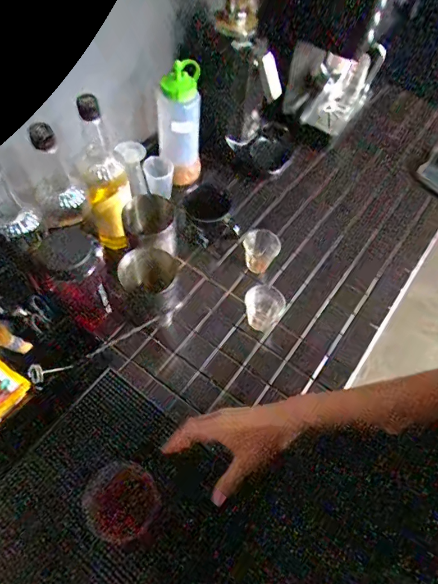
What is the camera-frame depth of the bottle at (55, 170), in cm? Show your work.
Edge pixels: (31, 123), (74, 209)
Real span across the line of sight ≈ 13.6 cm
Apparent span = √((74 − 31)² + (209 − 123)²) = 96 px
Focal length ≈ 410 px
Distance from the camera = focal length × real span ÷ apparent span = 410 × 13.6 ÷ 96 = 58.1 cm
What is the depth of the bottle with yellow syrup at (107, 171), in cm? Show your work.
Edge pixels: (77, 96), (125, 248)
Real span across the line of sight ≈ 25.6 cm
Apparent span = √((125 − 77)² + (248 − 96)²) = 159 px
Distance from the camera = focal length × real span ÷ apparent span = 410 × 25.6 ÷ 159 = 66.0 cm
